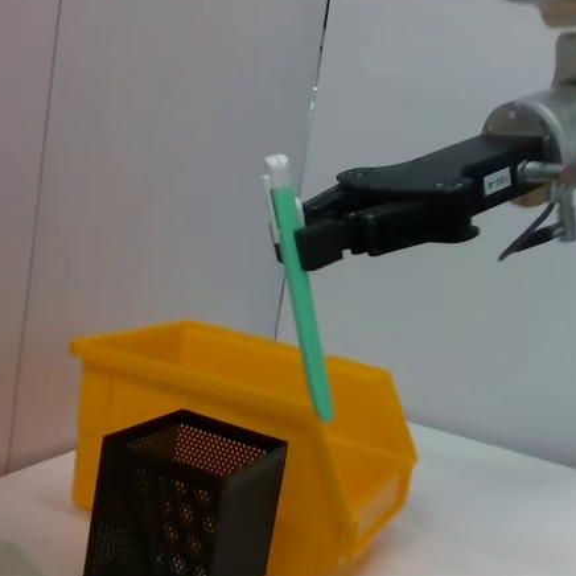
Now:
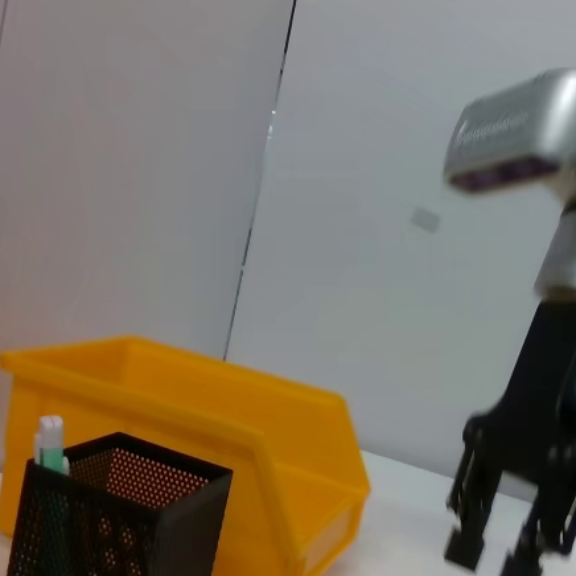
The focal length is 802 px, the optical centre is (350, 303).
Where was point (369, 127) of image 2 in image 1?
[406, 107]
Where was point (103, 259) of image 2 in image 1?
[158, 248]
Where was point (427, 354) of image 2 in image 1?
[470, 328]
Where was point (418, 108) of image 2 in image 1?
[454, 87]
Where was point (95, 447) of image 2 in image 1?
[162, 423]
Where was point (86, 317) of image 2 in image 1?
[144, 303]
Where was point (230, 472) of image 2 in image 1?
[286, 443]
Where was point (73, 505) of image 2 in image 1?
[146, 476]
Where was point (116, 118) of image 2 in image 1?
[164, 113]
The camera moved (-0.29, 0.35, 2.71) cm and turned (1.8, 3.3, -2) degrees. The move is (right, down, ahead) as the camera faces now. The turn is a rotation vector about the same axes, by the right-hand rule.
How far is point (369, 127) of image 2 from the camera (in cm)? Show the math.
In image 1: (406, 107)
Lens distortion: small
With the camera's turn undone = (406, 107) rotated by (-1.8, -3.3, 2) degrees = (366, 135)
Disparity in y = 135 - 127 = 8 px, too small to triangulate
Depth by eye ≈ 88.0 cm
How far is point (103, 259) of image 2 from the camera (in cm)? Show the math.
In image 1: (158, 248)
Lens distortion: small
With the camera's turn undone = (158, 248) rotated by (-1.8, -3.3, 2) degrees = (110, 265)
Disparity in x = 110 - 103 = 7 px, too small to triangulate
Depth by eye ≈ 68.9 cm
